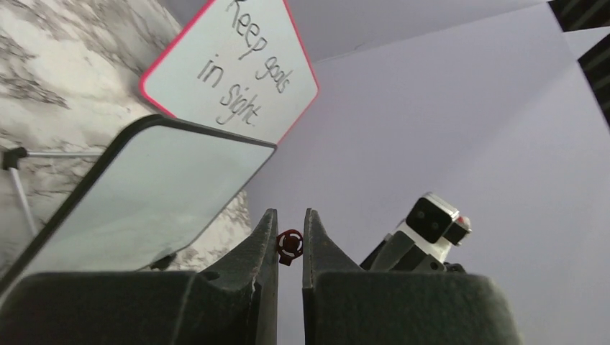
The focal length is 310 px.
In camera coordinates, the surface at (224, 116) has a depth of 62.2 centimetres.
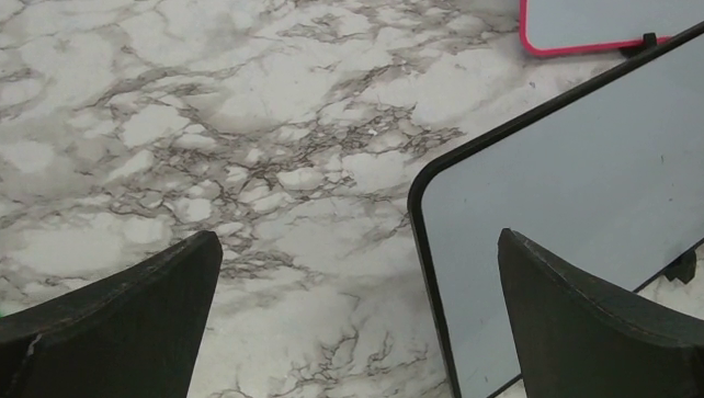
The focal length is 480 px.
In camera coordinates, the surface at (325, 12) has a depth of 51.4 centimetres.
